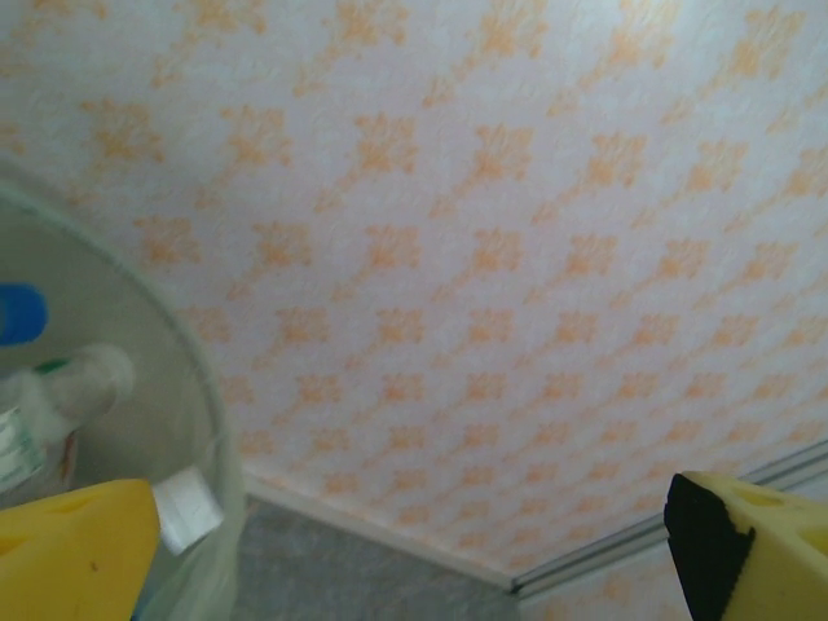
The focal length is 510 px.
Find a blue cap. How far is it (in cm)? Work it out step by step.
Pixel: (23, 316)
Opposite edges: (23, 283), (23, 343)
Size in pixels = 343 - 283 = 60 px
True size ~ 3.0 cm
Distance = focal length * true size / size in pixels = 510 * 3.0 / 60 = 25.5 cm
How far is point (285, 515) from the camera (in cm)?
62.8
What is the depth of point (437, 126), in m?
0.383
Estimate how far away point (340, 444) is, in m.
0.629
